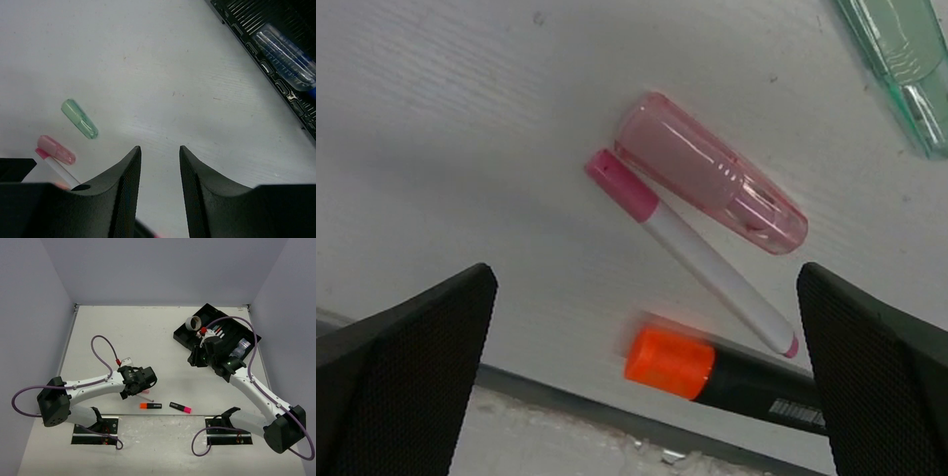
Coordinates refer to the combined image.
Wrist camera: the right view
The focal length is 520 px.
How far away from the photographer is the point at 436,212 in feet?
0.68

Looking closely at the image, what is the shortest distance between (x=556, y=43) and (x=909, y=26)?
126mm

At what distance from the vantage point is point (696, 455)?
0.25 metres

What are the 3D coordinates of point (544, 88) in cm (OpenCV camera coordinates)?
(-3.1, -5.4, 18.8)

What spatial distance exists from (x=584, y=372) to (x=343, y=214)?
0.12 metres

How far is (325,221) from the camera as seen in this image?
0.21 meters

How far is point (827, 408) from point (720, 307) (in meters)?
0.10

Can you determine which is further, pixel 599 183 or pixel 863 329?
pixel 599 183

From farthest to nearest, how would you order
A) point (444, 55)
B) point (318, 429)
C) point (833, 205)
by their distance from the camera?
1. point (833, 205)
2. point (444, 55)
3. point (318, 429)

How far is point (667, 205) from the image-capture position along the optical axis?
206 mm

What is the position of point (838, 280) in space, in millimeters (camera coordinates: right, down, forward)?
(52, 11, 127)

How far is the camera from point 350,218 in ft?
0.69

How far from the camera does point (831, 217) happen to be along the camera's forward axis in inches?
8.14

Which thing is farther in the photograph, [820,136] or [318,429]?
[820,136]

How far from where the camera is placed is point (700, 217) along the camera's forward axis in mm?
208

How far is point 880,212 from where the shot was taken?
20.6 centimetres

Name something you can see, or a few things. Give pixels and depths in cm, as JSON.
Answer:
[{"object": "green cap", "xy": [898, 41], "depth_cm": 17.5}, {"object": "pink cap", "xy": [713, 175], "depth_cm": 18.9}, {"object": "thin pink-and-white pen", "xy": [692, 253], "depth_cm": 21.0}]

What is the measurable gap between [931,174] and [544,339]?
0.574ft
